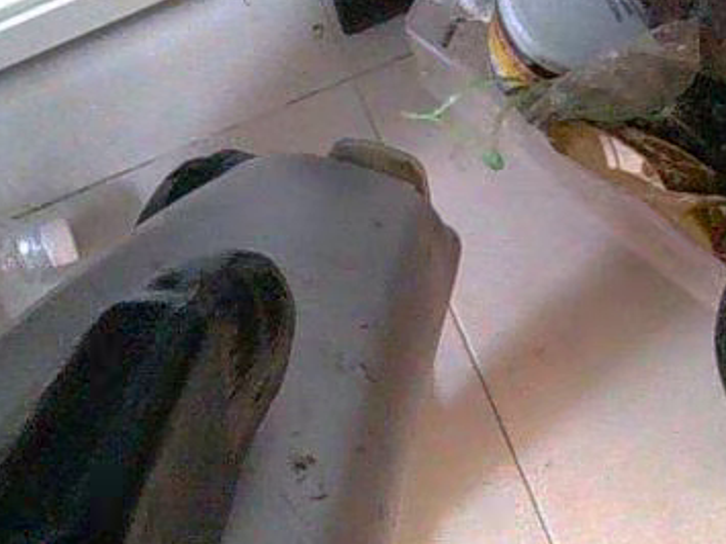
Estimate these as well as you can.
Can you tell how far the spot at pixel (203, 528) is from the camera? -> 8.4cm
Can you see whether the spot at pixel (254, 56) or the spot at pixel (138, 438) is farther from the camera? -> the spot at pixel (254, 56)
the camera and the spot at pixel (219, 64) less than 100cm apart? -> yes
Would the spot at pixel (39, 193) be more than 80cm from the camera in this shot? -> no
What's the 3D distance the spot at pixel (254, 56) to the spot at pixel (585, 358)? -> 29.7cm
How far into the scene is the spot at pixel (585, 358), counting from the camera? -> 53.7cm
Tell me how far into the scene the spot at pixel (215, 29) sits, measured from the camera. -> 55.4cm
